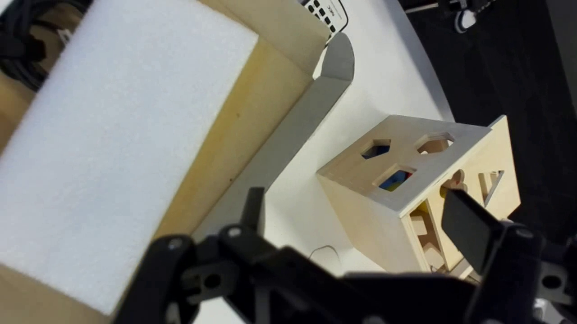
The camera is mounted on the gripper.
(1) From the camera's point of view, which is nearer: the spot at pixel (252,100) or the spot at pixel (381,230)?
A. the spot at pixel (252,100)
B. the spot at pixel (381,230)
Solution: A. the spot at pixel (252,100)
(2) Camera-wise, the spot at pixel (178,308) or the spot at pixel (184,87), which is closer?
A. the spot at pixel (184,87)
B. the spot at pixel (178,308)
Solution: B. the spot at pixel (178,308)
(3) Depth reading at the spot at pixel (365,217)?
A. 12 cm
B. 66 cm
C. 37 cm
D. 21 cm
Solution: C. 37 cm
